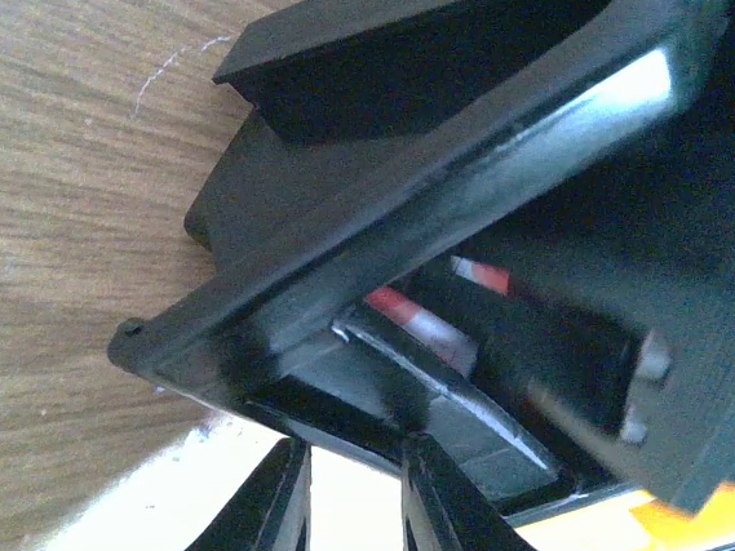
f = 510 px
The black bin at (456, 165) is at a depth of 5 cm.
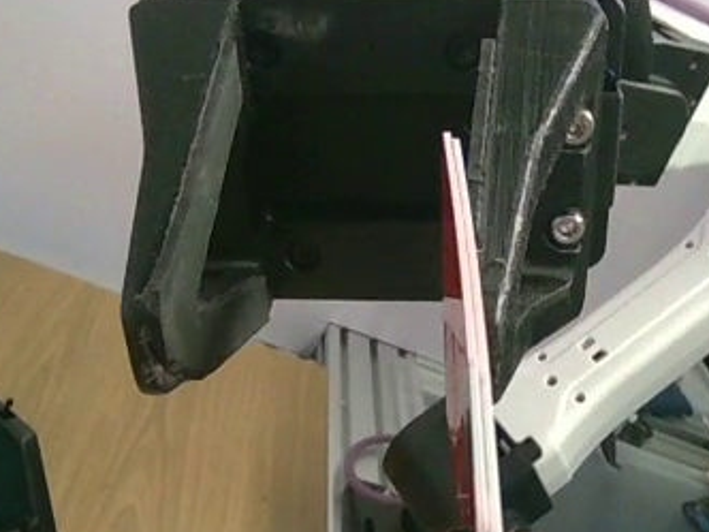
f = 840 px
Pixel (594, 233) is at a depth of 19 cm.
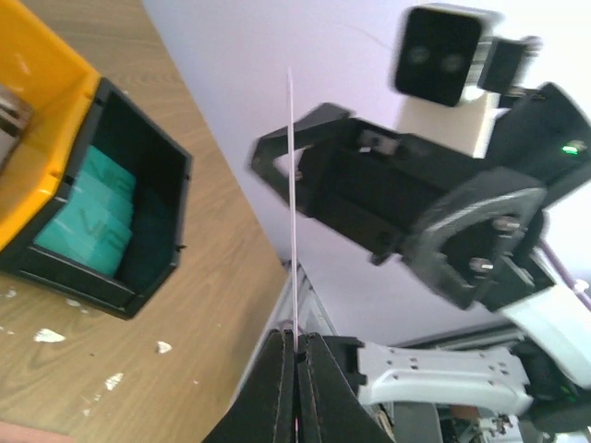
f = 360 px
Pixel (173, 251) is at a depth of 33 cm.
